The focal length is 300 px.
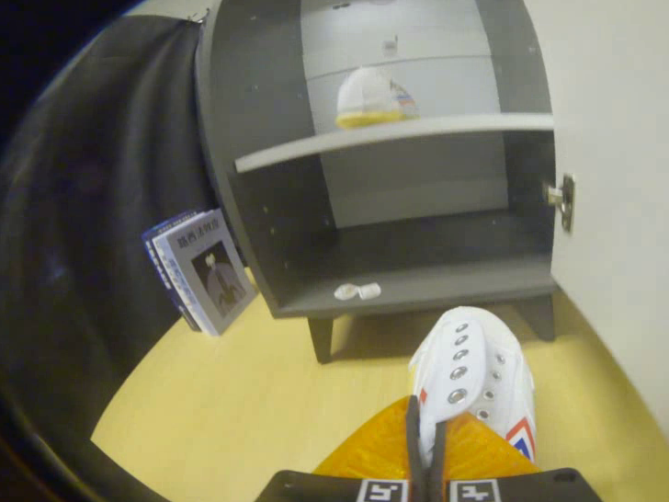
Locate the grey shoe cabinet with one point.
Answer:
(265, 149)

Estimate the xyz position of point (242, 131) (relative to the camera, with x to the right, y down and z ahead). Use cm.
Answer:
(-12.3, -16.4, 33.2)

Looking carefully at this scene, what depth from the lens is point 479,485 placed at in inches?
2.00

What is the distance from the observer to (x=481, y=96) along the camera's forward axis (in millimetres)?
426

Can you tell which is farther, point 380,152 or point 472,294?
point 380,152

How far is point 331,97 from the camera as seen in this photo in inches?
19.86

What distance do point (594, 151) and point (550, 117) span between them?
0.279 ft

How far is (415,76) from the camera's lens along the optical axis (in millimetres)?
444

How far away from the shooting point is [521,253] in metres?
0.33

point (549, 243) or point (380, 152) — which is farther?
point (380, 152)

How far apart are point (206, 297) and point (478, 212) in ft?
1.84

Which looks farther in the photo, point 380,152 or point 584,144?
point 380,152

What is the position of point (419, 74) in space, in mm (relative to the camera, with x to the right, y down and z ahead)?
(118, -367, 440)

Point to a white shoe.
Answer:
[476,370]

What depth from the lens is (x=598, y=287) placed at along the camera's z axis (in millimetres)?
184

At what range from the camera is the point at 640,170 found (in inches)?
4.45

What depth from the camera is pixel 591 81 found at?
0.435 feet

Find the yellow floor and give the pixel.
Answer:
(237, 397)

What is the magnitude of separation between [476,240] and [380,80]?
0.29m

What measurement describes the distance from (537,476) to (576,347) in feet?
1.23
